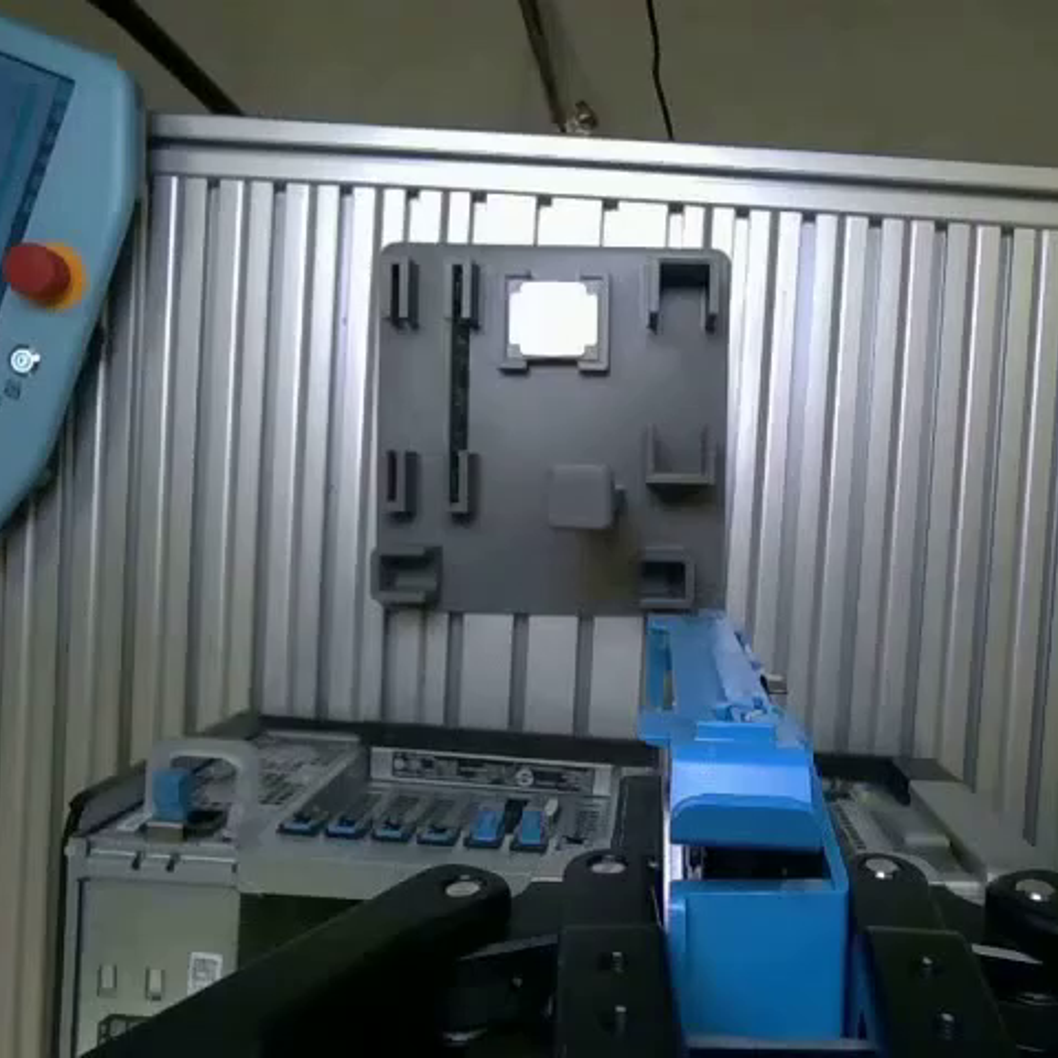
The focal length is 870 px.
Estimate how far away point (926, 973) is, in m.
0.082
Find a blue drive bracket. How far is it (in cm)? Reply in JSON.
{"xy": [757, 942], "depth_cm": 9.6}
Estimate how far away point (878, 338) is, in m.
0.518
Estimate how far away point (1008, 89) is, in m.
1.319
